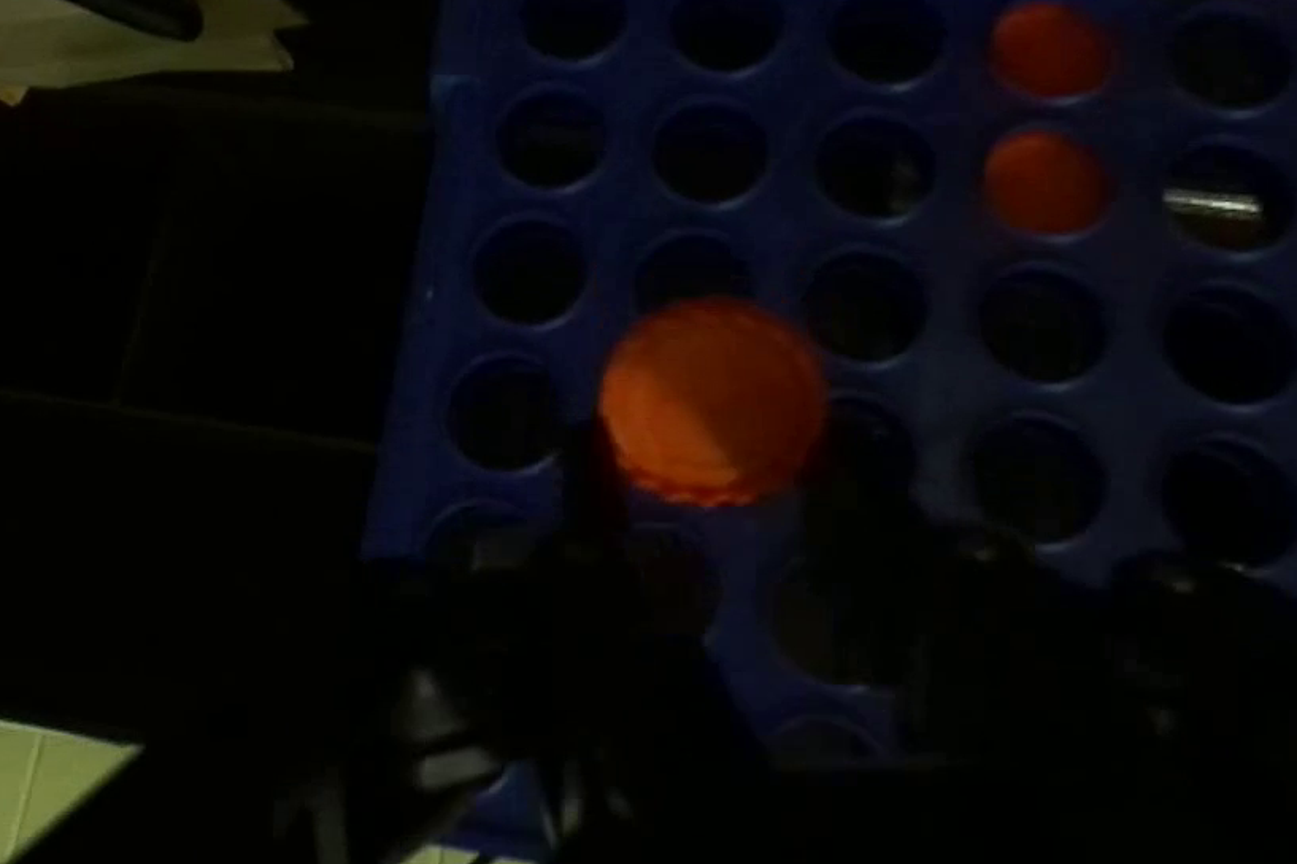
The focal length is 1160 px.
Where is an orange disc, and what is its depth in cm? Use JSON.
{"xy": [1042, 172], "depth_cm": 23.6}
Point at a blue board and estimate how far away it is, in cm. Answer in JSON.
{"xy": [724, 113], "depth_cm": 25.1}
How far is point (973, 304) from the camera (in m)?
0.232
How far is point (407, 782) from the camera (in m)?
0.119
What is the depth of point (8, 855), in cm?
68.0
